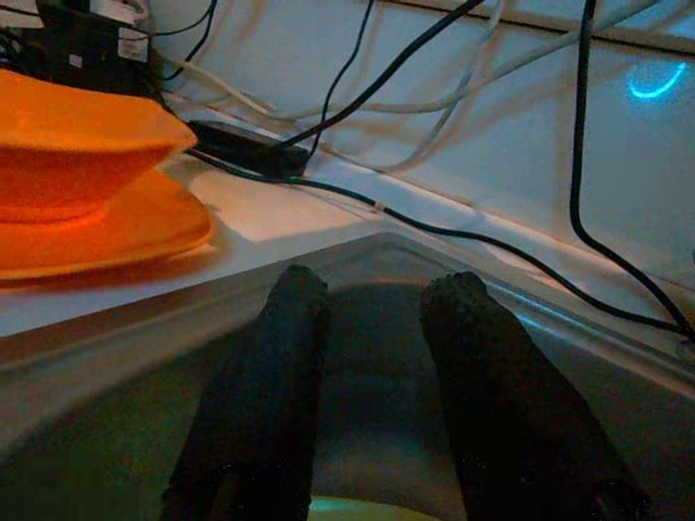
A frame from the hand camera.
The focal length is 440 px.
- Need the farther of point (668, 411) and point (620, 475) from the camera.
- point (668, 411)
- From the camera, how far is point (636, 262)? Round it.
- roughly 36 cm
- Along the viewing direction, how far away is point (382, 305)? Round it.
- roughly 32 cm
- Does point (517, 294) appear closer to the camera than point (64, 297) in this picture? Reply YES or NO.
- NO
